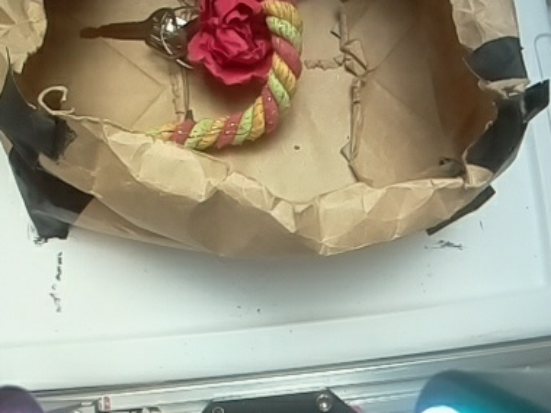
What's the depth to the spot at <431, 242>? About 12.5 in.
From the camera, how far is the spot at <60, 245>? About 11.5 in.
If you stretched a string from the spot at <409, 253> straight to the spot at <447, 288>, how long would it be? About 1.3 in.
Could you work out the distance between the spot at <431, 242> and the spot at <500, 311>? About 2.5 in.
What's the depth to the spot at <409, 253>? About 12.4 in.
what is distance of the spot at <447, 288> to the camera About 12.3 in.
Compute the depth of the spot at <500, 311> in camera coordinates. About 12.4 in.
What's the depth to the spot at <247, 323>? About 11.7 in.
